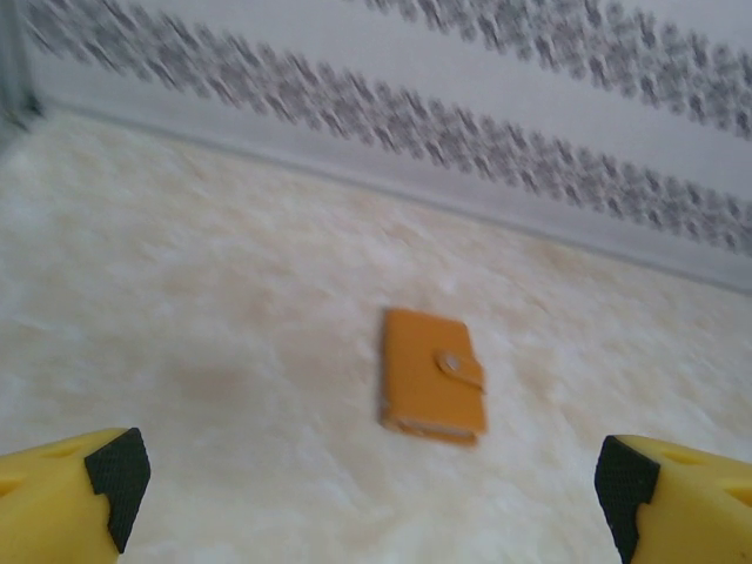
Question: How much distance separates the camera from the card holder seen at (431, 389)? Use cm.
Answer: 34.2 centimetres

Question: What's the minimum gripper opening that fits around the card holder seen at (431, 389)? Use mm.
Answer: 84 millimetres

